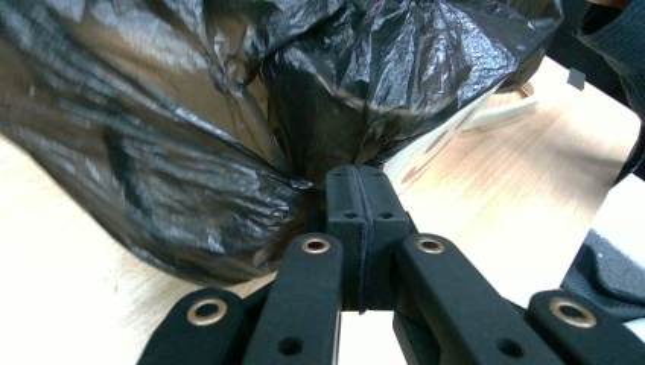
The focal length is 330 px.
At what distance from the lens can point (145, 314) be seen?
0.174 m

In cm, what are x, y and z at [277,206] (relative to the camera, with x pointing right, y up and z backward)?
(-1.9, -1.0, -14.4)

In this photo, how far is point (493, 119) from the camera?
33.4 centimetres

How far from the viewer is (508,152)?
1.041 ft

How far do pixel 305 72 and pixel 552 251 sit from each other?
9.94 inches

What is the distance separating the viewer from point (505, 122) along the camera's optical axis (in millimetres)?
345

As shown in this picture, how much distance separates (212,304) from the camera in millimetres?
61

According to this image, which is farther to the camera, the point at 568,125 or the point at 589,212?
the point at 568,125

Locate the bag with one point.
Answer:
[228, 114]

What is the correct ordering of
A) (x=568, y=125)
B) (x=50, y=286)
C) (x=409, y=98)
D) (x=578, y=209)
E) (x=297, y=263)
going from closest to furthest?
1. (x=297, y=263)
2. (x=409, y=98)
3. (x=50, y=286)
4. (x=578, y=209)
5. (x=568, y=125)

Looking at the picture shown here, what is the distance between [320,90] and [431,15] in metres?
0.062

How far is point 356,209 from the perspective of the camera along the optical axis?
8.7cm

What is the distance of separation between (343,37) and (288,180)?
0.062m

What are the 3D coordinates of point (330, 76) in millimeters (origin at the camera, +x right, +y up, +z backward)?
(4, 39, -121)

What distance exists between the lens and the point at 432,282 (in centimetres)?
6.3

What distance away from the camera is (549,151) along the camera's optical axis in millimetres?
333

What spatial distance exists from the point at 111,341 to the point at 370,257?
0.509 ft

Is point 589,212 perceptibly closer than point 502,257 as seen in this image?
No
